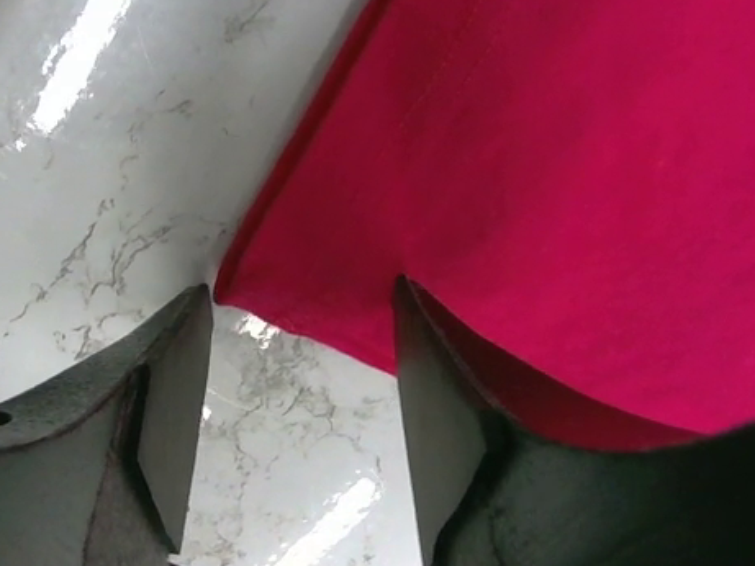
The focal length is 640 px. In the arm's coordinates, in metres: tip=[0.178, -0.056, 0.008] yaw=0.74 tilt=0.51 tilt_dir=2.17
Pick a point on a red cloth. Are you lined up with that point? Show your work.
Red cloth: pixel (560, 128)
Where the gripper would land: (297, 295)
Offset right in the image ≈ 0.058 m
Offset up in the image ≈ 0.039 m
Image right, in the arm's axes = (cos(yaw), sin(yaw)) = (cos(0.74), sin(0.74)) = (0.738, 0.674)
Image up, in the arm's axes = (-sin(yaw), cos(yaw)) = (-0.674, 0.738)
Move = offset right * image right + offset up * image up = 0.058 * (0.738, 0.674) + 0.039 * (-0.674, 0.738) = (0.017, 0.068) m
Goal = tip + move = (0.178, -0.056) + (0.017, 0.068) = (0.195, 0.012) m
Distance to move = sqrt(0.017^2 + 0.068^2) = 0.070 m
Lined up (within 0.02 m)? 0.070 >= 0.02, so no
